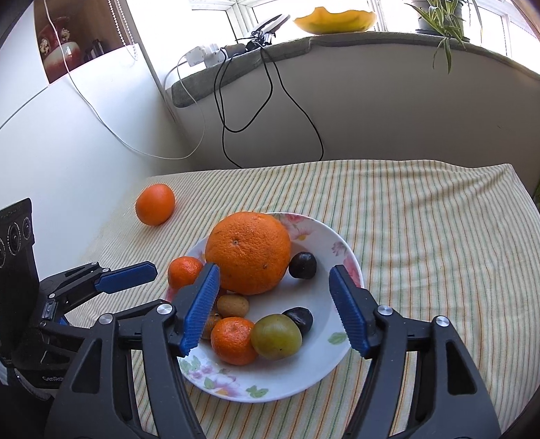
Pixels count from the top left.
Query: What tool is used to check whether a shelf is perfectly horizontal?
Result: A spirit level
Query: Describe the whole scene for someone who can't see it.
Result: A table with a striped covering stands by a pale wall, with windows above a grey ledge. On the table is a plate of round orange, green, brown and dark fruit-like items, and another orange one sits off the plate. Black gripper fingers come in from the bottom, and cables hang down the wall.
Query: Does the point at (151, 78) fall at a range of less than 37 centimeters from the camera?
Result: No.
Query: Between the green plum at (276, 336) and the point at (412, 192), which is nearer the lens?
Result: green plum at (276, 336)
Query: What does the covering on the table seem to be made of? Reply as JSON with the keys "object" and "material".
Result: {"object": "table covering", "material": "fabric"}
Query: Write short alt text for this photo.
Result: A black gripper reaches toward a plate of fruit on a table with a striped cloth.
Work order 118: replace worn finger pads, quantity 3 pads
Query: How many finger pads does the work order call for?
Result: The work order calls for 3 pads.
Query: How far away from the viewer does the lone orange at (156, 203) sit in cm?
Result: 30.7
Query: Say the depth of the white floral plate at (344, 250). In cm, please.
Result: 16.3
